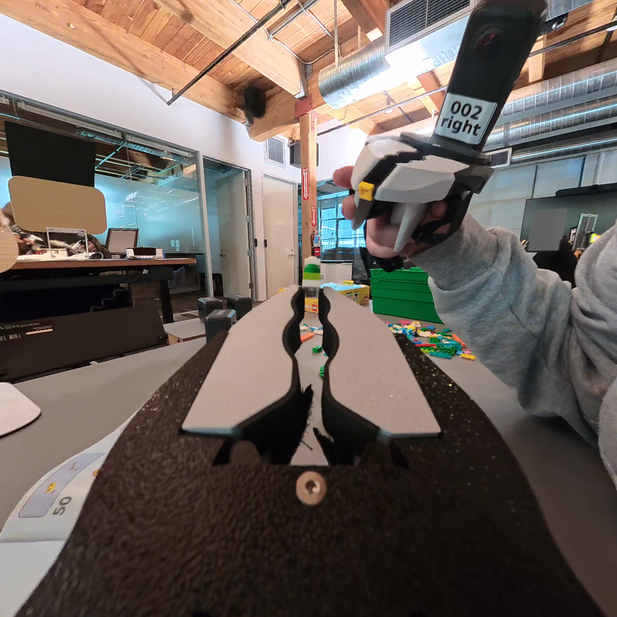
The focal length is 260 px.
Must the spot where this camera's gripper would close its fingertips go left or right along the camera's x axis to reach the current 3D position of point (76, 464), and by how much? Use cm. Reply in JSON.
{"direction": "left", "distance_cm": 17.5}

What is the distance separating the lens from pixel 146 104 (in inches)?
130.42

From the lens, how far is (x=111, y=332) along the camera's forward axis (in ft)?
1.714

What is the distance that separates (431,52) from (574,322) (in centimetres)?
309.4

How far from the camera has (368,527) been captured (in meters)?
0.045

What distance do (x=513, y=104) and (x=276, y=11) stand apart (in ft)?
11.206

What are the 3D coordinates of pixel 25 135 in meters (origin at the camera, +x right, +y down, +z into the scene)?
(-1.166, -0.712, 1.067)

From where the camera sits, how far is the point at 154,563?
4.1 centimetres

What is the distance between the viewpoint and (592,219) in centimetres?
255.4

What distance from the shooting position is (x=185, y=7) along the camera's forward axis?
237.8 centimetres

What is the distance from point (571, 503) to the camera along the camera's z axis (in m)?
0.178

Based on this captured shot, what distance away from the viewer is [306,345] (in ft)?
1.632

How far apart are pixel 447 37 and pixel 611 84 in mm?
2802

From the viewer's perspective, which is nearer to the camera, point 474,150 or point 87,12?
point 474,150

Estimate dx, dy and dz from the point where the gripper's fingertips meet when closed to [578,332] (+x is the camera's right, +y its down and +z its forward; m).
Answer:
(0.249, 0.032, 0.096)

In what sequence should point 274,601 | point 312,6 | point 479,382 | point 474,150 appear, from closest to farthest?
point 274,601 → point 474,150 → point 479,382 → point 312,6

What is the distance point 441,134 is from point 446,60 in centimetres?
317.5

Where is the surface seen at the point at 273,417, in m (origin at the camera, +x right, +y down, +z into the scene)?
(-0.009, 0.029, 0.068)

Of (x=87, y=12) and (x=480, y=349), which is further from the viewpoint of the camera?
(x=87, y=12)

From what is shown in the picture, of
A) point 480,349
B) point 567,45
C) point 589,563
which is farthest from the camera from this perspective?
point 567,45

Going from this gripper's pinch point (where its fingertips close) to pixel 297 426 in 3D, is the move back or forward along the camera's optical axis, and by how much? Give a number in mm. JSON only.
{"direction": "forward", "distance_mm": 111}

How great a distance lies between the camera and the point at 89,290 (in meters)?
1.438

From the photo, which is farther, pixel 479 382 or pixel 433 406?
pixel 479 382

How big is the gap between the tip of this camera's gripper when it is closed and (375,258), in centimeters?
13.9

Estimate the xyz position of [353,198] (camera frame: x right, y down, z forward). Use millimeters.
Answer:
(33, -80, 188)

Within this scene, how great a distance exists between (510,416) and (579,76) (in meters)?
5.202

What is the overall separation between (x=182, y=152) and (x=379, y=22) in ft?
9.457
